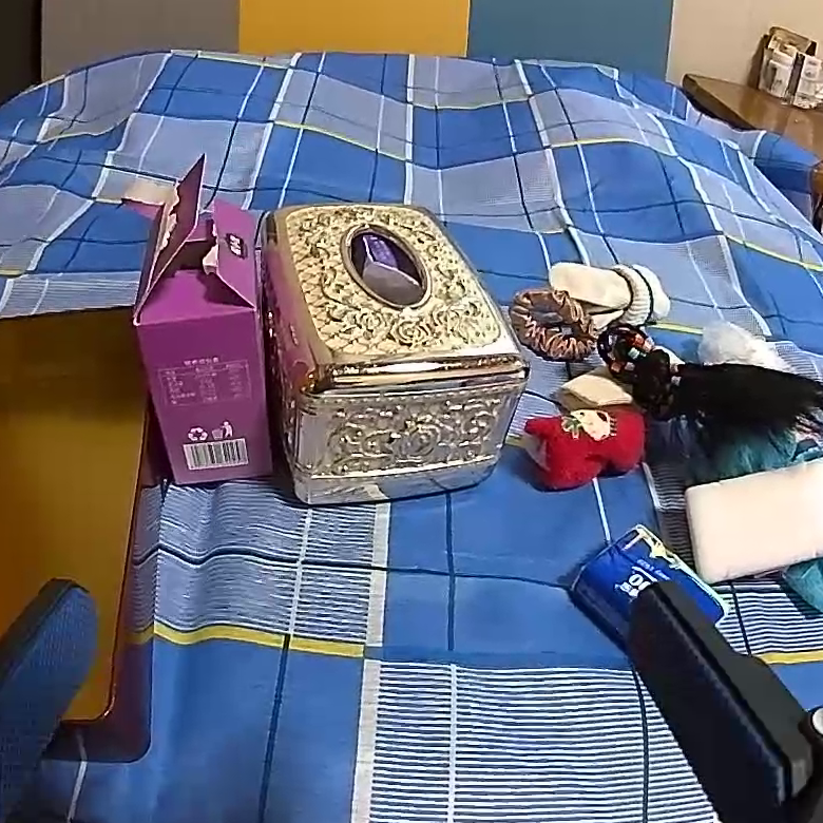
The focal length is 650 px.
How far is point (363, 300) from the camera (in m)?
0.330
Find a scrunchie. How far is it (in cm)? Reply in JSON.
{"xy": [553, 324], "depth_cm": 47.7}
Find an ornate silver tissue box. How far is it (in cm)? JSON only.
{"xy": [393, 350], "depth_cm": 30.7}
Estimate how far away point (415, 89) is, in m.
0.877
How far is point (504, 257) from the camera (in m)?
0.576
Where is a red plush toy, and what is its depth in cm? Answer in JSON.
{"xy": [588, 447], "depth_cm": 36.5}
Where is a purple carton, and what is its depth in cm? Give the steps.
Position in the image: (208, 371)
Edge pixels: (135, 326), (260, 317)
Span in pixels = √((260 − 135)² + (326 − 317)²) = 125 px
True span ≈ 6.0 cm
Distance from the camera = focal length × true span / span in pixels = 650 × 6.0 / 125 = 31.2 cm
